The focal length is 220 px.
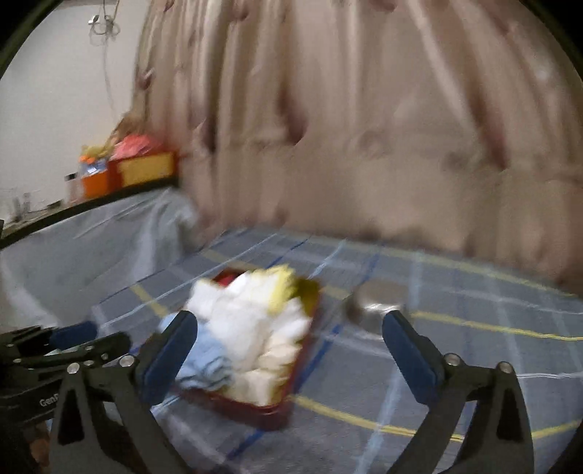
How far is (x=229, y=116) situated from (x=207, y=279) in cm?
49.4

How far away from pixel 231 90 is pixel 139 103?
805 mm

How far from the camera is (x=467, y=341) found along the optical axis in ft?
0.80

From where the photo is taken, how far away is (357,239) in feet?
1.98

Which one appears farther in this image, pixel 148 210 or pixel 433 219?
pixel 148 210

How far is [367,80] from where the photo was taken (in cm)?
42.1

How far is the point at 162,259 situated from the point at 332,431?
91.5 cm

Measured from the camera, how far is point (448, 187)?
1.438ft

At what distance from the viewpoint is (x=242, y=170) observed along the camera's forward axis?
70.2 cm

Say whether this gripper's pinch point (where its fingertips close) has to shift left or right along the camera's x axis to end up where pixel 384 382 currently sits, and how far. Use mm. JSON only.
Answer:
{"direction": "right", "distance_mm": 111}

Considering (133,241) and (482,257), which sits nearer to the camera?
(482,257)

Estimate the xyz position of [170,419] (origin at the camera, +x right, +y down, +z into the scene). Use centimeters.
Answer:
(-12.7, 18.3, 16.1)

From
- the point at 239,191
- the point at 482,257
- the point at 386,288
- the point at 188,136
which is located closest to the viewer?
the point at 386,288

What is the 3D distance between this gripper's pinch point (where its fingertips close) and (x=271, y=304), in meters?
0.16

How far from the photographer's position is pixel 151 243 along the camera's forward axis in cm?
79.1

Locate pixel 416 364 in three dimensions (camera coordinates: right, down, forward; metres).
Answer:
(0.049, 0.045, 0.069)

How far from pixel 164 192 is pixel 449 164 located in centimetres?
103.2

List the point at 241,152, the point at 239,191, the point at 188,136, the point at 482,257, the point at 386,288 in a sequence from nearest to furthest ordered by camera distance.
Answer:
the point at 386,288
the point at 482,257
the point at 241,152
the point at 239,191
the point at 188,136

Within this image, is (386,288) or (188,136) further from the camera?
(188,136)

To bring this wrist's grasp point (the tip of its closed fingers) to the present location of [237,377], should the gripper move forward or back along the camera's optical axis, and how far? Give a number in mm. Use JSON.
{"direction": "forward", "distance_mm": 63}

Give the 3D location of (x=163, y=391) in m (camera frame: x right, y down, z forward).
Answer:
(-0.050, 0.056, 0.064)

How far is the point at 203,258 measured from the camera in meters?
0.55

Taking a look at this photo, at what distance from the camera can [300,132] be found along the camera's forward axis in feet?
1.79

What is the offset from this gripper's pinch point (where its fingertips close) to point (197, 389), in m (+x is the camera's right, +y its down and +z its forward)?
(-0.087, 0.095, 0.037)

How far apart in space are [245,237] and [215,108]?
447mm

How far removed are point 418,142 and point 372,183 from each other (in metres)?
0.16

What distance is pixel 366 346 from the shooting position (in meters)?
0.27
